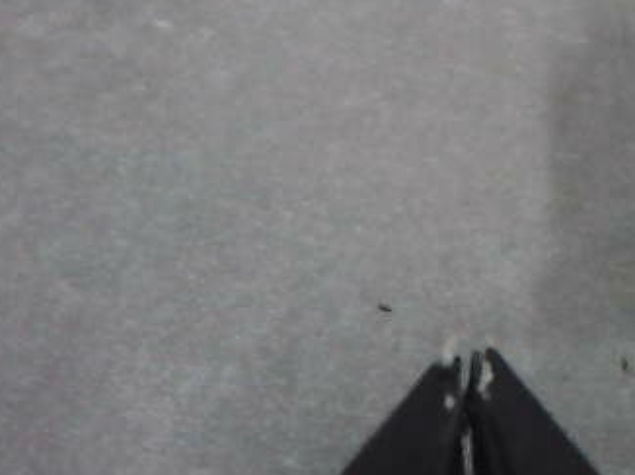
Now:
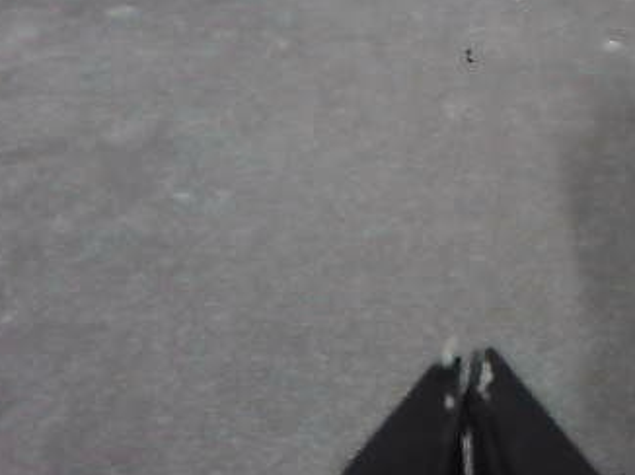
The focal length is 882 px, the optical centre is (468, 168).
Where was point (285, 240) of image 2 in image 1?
[264, 91]
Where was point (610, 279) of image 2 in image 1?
[580, 194]
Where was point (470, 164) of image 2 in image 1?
[460, 55]
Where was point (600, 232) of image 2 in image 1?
[578, 148]
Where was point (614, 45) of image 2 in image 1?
out of view
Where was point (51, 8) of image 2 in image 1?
out of view
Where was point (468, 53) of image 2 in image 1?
out of view
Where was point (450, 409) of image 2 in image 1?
on the gripper
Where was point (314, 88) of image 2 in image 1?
out of view
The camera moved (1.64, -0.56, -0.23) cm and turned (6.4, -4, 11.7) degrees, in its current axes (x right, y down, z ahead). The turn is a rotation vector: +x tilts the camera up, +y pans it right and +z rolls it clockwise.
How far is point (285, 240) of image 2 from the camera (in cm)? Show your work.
Match in image 1: (264, 91)
Lens distortion: small
Without the rotation = (264, 91) rotated by (-6.4, 4, -11.7) degrees = (327, 226)
Parallax in x = 327 − 285 = 42 px
Pixels from centre = 327 − 468 = -141 px
Depth = (focal length × move right − pixels from centre × move ahead) ÷ parallax = (882 × 1.64 − (-141) × (-0.23)) ÷ 42 = (1446.48 − 32.43) ÷ 42 = 1414.05 ÷ 42 = 33.7 cm
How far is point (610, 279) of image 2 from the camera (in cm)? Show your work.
Match in image 1: (580, 194)
Lens distortion: small
Without the rotation = (580, 194) rotated by (-6.4, 4, -11.7) degrees = (657, 263)
Parallax in x = 657 − 610 = 47 px
Pixels from centre = 657 − 468 = 189 px
Depth = (focal length × move right − pixels from centre × move ahead) ÷ parallax = (882 × 1.64 − 189 × (-0.23)) ÷ 47 = (1446.48 − (-43.47)) ÷ 47 = 1489.95 ÷ 47 = 31.7 cm
